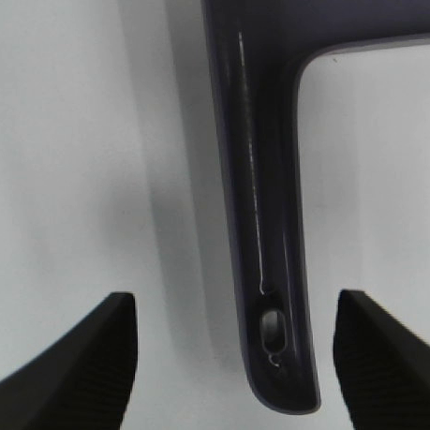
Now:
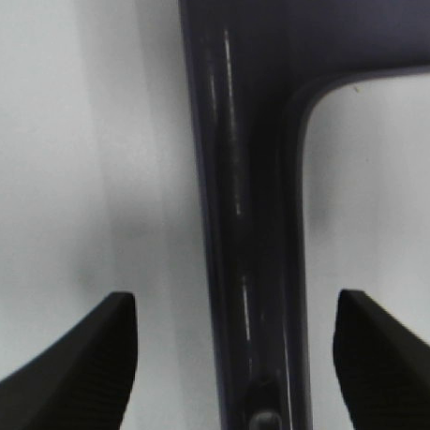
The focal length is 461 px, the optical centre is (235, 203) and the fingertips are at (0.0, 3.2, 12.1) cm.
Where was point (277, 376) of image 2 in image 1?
[281, 287]
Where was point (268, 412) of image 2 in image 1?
[273, 311]
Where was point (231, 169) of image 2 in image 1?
[244, 126]
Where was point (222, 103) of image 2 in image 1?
[234, 70]
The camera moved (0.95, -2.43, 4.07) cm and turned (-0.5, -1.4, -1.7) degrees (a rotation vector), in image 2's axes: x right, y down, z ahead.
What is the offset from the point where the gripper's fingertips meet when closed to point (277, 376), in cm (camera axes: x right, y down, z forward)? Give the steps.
Same point in image 1: (281, 287)
Lens distortion: small
Corrected for the turn = (281, 287) rotated by (0.5, 1.4, 1.7) degrees = (290, 285)
Shift in y = 285 - 376 = -91 px
Pixels from centre = 285 - 203 = 82 px
Depth = (focal length × move down - pixels from centre × move ahead) / shift = (461 × (-2.43) - 82 × 4.07) / (-91) = (-1120.23 - 333.74) / (-91) = -1453.97 / (-91) = 16.0 cm
Right of the camera = (x - centre x) × depth / focal length = (277 - 235) × 16.0 / 461 = 1.5 cm
Down from the camera = (y - centre y) × depth / focal length = (376 - 203) × 16.0 / 461 = 6.0 cm
Offset = (right, down, depth) - fingertips = (1.5, 6.0, 16.0) - (0.0, 3.2, 12.1) = (1.5, 2.8, 3.9) cm
Between the fingers? no
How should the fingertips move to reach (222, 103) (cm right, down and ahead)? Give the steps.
Same point in image 1: (234, 70)
Lens distortion: small
Corrected for the turn = (234, 70) rotated by (0.5, 1.4, 1.7) degrees = (249, 66)
Shift in y = 66 - 103 = -37 px
Pixels from centre = 66 - 203 = -137 px
Depth = (focal length × move down - pixels from centre × move ahead) / shift = (461 × (-2.43) - (-137) × 4.07) / (-37) = (-1120.23 - (-557.59)) / (-37) = -562.64 / (-37) = 15.2 cm
Right of the camera = (x - centre x) × depth / focal length = (222 - 235) × 15.2 / 461 = -0.4 cm
Down from the camera = (y - centre y) × depth / focal length = (103 - 203) × 15.2 / 461 = -3.3 cm
Offset = (right, down, depth) - fingertips = (-0.4, -3.3, 15.2) - (0.0, 3.2, 12.1) = (-0.4, -6.5, 3.1) cm
Between the fingers? no
